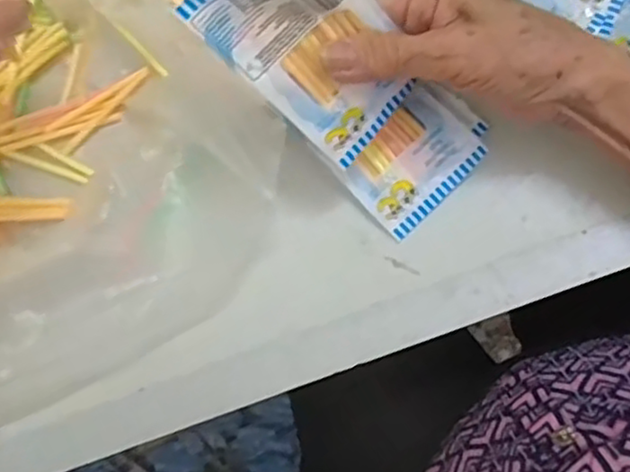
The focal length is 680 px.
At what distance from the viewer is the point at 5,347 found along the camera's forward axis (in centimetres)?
34.4

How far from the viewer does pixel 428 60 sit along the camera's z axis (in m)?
0.279

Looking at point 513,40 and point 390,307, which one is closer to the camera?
point 513,40

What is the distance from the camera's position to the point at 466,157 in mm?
343

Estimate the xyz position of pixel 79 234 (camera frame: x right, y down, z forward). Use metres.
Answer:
(-0.104, -0.002, 0.328)

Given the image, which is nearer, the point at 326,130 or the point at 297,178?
the point at 326,130

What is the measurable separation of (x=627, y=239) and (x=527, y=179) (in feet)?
0.192

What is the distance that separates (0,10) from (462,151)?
8.65 inches

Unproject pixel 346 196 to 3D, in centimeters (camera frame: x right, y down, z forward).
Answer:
(1.8, -2.1, 36.3)

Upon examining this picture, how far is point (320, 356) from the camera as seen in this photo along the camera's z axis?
1.182ft

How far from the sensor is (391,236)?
1.169 ft

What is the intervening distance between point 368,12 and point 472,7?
0.044 meters

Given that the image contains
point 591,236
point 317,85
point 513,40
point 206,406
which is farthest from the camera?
point 206,406

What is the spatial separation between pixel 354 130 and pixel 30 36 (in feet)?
0.679

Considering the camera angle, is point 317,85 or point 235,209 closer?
point 317,85

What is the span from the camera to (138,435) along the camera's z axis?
0.378 m

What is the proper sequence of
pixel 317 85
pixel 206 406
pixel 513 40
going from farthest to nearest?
1. pixel 206 406
2. pixel 317 85
3. pixel 513 40

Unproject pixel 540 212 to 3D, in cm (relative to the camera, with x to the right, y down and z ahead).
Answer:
(11.7, -1.2, 34.1)

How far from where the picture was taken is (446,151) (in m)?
0.347

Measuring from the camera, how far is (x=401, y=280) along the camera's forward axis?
0.356 metres

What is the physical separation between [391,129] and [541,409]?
0.560 feet

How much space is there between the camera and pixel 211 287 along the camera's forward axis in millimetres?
374

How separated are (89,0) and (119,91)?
51mm
